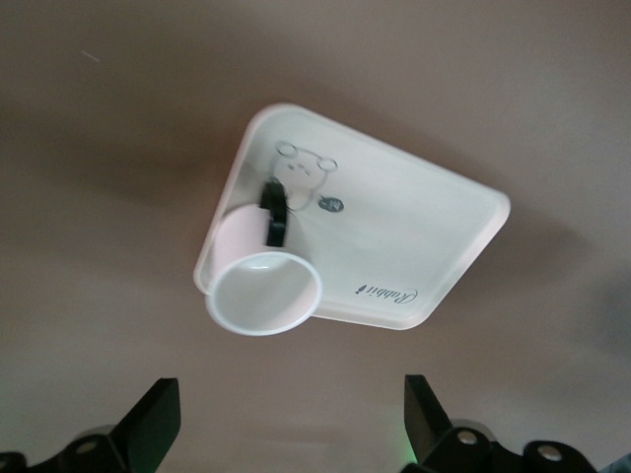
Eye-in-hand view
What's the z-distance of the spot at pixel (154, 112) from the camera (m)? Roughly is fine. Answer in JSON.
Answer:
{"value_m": 0.29}
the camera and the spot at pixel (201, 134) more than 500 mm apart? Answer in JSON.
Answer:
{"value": false}
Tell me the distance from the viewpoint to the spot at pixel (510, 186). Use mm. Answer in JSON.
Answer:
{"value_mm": 421}
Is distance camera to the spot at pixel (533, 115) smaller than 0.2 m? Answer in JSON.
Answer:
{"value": false}
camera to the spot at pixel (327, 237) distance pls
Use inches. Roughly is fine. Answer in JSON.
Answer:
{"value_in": 16}
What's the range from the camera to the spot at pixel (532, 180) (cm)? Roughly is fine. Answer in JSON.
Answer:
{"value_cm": 42}
